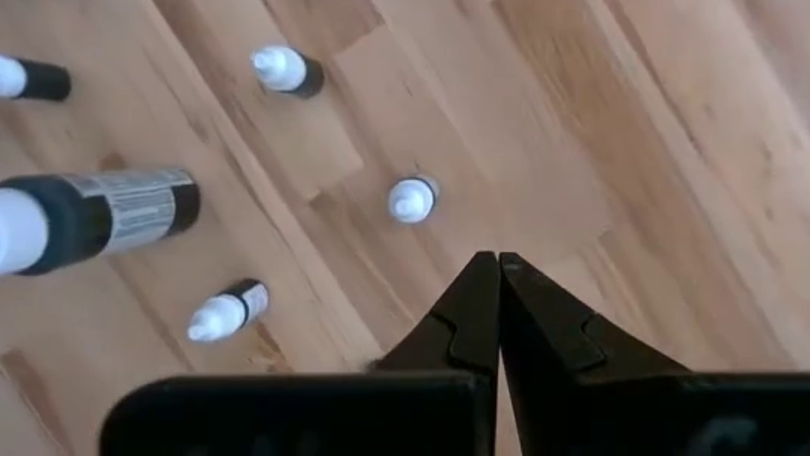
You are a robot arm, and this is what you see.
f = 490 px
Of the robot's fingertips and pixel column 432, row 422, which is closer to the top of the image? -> the robot's fingertips
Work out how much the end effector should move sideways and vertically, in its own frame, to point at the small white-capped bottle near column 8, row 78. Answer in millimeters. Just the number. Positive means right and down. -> -202, -27
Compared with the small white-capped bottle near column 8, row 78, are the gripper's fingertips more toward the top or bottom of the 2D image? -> bottom
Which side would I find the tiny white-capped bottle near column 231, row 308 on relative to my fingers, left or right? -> left
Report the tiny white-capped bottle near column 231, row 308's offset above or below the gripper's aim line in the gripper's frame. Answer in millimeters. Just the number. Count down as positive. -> 66
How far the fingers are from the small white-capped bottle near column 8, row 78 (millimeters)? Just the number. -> 233
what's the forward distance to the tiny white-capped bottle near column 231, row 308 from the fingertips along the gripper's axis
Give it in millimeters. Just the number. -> 81
